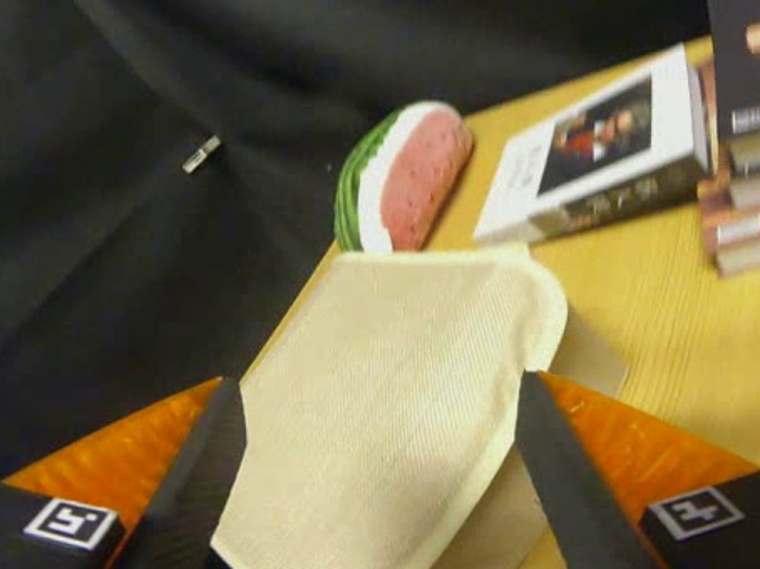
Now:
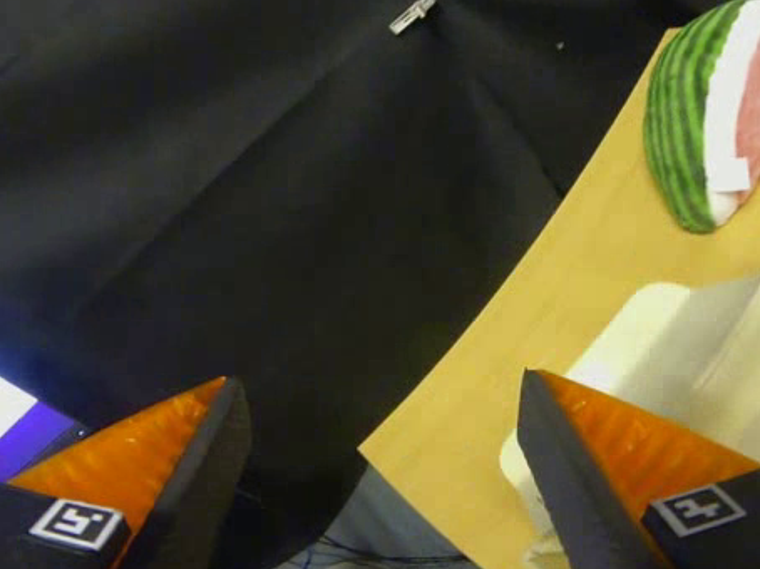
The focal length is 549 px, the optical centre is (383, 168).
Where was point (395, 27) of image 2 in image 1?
[188, 167]
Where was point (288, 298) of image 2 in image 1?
[118, 392]
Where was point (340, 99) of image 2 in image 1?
[144, 225]
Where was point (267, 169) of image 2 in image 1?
[88, 285]
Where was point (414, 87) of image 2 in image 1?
[206, 214]
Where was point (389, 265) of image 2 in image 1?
[202, 362]
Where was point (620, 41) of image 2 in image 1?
hidden
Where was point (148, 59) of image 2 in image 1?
out of view
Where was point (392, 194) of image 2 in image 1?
[196, 303]
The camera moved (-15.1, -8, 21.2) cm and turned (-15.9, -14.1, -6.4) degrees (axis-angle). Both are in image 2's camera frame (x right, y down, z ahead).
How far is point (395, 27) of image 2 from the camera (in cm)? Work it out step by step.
In image 1: (188, 167)
Lens distortion: too large to triangulate
Depth ≈ 103.9 cm
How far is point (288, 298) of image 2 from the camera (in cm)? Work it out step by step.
In image 1: (118, 392)
Lens distortion: too large to triangulate
Depth ≈ 92.1 cm
